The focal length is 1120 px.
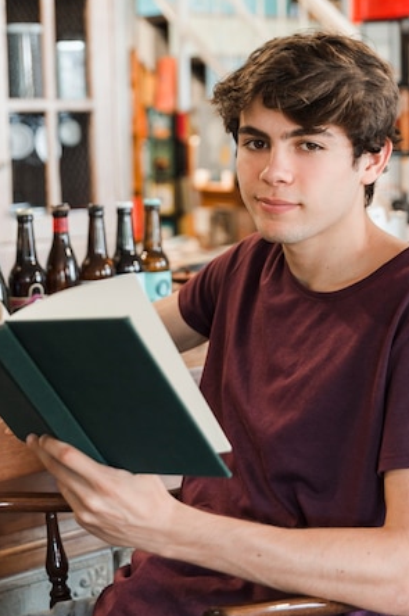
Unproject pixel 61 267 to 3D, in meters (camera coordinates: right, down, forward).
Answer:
(-0.27, -0.08, 2.15)

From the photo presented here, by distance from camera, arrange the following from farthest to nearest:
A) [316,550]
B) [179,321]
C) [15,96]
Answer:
[15,96] > [179,321] > [316,550]

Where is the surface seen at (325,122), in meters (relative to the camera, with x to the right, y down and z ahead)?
(0.16, -0.25, 1.49)

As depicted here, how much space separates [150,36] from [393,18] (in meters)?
3.37

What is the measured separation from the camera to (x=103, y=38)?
14.3 feet

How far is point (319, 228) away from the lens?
1506mm

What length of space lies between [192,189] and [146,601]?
262 inches

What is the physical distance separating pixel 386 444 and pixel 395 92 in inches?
21.0

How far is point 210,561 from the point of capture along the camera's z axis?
4.25 ft

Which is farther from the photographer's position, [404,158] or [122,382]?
[404,158]

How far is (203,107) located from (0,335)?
5.64m

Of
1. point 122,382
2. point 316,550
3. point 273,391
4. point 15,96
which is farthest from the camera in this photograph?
point 15,96

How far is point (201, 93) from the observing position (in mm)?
7951

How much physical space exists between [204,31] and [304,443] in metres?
5.79

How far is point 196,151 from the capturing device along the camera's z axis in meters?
6.48

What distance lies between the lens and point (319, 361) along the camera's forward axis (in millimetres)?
1475

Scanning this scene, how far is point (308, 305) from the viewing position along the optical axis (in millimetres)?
1544

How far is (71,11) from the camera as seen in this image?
4301mm

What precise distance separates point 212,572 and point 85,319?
550mm

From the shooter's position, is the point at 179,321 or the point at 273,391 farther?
the point at 179,321

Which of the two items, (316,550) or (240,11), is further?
(240,11)

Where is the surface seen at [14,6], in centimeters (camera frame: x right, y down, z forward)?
(-70, -112, 414)

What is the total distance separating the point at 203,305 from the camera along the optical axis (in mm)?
1819
